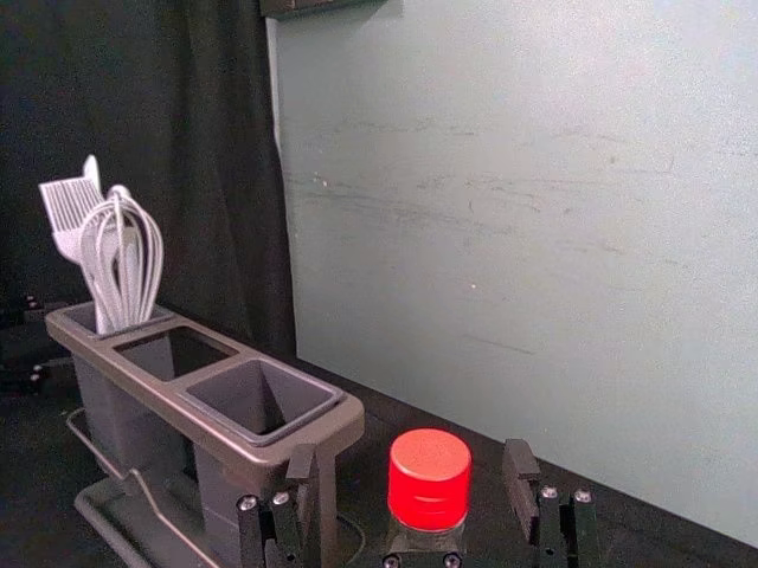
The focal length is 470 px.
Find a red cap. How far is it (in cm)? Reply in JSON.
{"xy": [430, 462], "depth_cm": 16.2}
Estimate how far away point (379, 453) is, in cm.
43.3
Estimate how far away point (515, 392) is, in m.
0.76
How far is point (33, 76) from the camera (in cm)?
68.8
